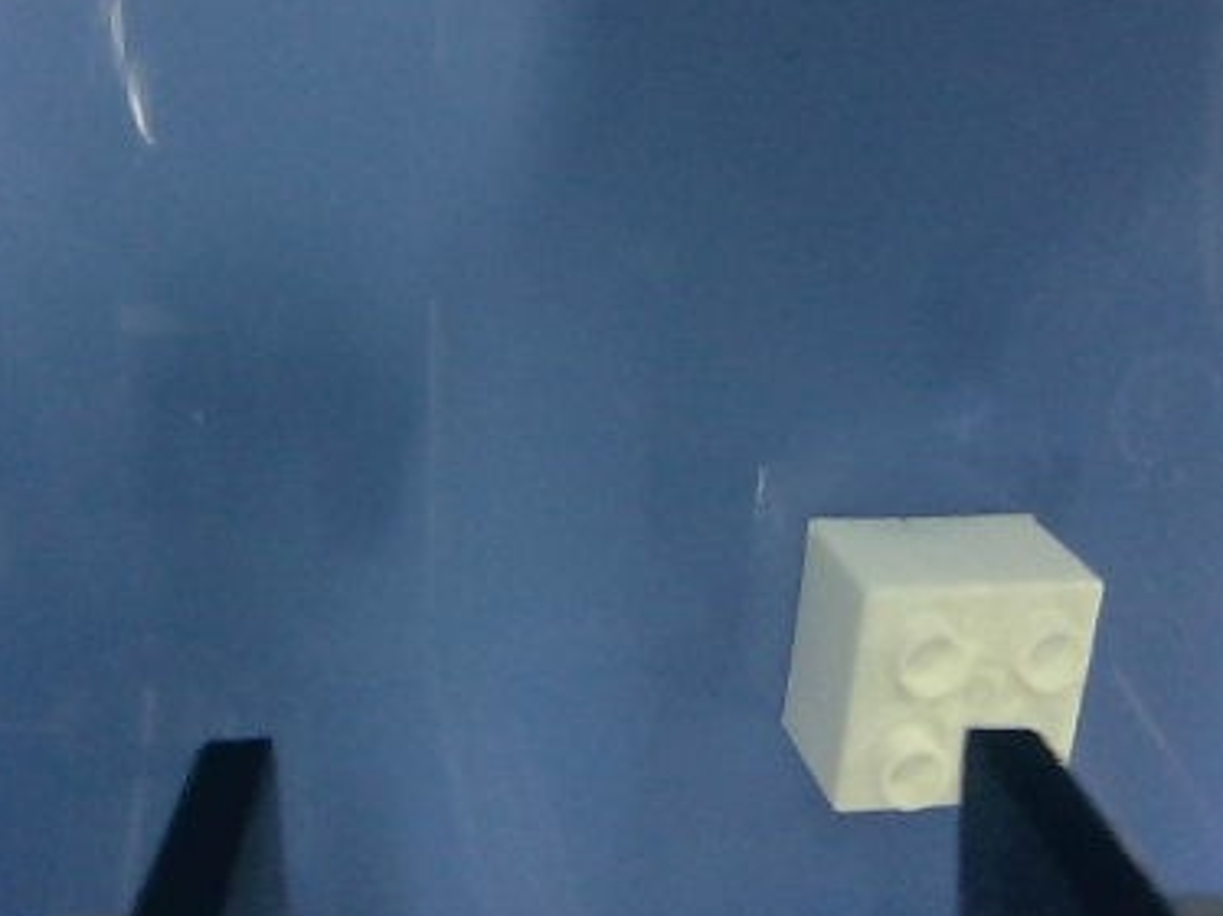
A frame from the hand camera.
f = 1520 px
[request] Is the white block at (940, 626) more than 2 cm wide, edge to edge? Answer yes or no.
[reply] yes
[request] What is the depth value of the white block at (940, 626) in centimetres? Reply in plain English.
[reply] Somewhere near 18 cm.
